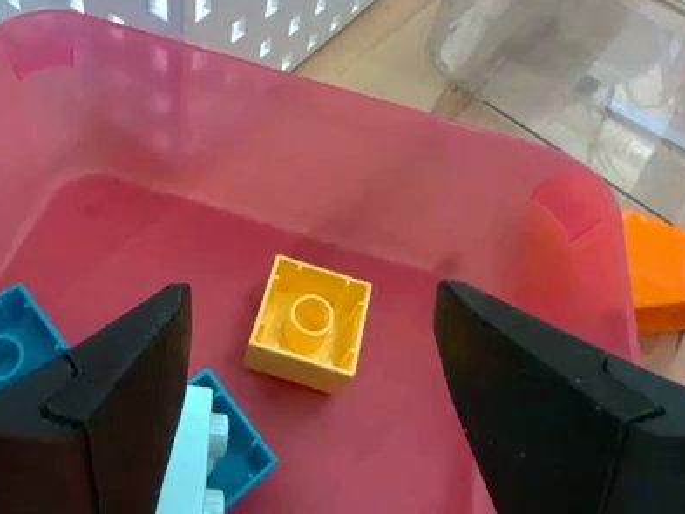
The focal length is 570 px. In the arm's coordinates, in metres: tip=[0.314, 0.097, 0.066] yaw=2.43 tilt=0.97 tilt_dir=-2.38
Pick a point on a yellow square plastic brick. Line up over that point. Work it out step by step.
Yellow square plastic brick: pixel (305, 337)
Spot straight below the gripper: (264, 415)
Offset right in the picture ≈ 0.009 m
Offset up in the picture ≈ 0.017 m
Picture right, in the arm's axes = (cos(yaw), sin(yaw)) = (cos(2.43), sin(2.43)) = (-0.757, 0.653)
Picture up, in the arm's axes = (-sin(yaw), cos(yaw)) = (-0.653, -0.757)
Move = offset right * picture right + offset up * picture up = 0.009 * (-0.757, 0.653) + 0.017 * (-0.653, -0.757) = (-0.018, -0.007) m
New position = tip + move = (0.314, 0.097) + (-0.018, -0.007) = (0.296, 0.090) m
Distance to move = sqrt((-0.018)^2 + (-0.007)^2) = 0.019 m
Already lined up (within 0.02 m)? 0.019 < 0.02, so yes
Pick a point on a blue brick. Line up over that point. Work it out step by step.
Blue brick: pixel (4, 340)
Spot straight below the gripper: (264, 415)
Offset right in the picture ≈ -0.076 m
Offset up in the picture ≈ 0.012 m
Picture right, in the arm's axes = (cos(yaw), sin(yaw)) = (cos(2.43), sin(2.43)) = (-0.757, 0.653)
Picture up, in the arm's axes = (-sin(yaw), cos(yaw)) = (-0.653, -0.757)
Move = offset right * picture right + offset up * picture up = -0.076 * (-0.757, 0.653) + 0.012 * (-0.653, -0.757) = (0.050, -0.059) m
New position = tip + move = (0.314, 0.097) + (0.050, -0.059) = (0.364, 0.038) m
Distance to move = sqrt(0.050^2 + (-0.059)^2) = 0.077 m
Already lined up (within 0.02 m)? 0.077 >= 0.02, so no
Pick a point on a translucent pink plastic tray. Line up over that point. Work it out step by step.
Translucent pink plastic tray: pixel (115, 164)
Spot straight below the gripper: (264, 415)
Offset right in the picture ≈ -0.059 m
Offset up in the picture ≈ 0.089 m
Picture right, in the arm's axes = (cos(yaw), sin(yaw)) = (cos(2.43), sin(2.43)) = (-0.757, 0.653)
Picture up, in the arm's axes = (-sin(yaw), cos(yaw)) = (-0.653, -0.757)
Move = offset right * picture right + offset up * picture up = -0.059 * (-0.757, 0.653) + 0.089 * (-0.653, -0.757) = (-0.013, -0.106) m
New position = tip + move = (0.314, 0.097) + (-0.013, -0.106) = (0.301, -0.009) m
Distance to move = sqrt((-0.013)^2 + (-0.106)^2) = 0.107 m
Already lined up (within 0.02 m)? 0.107 >= 0.02, so no
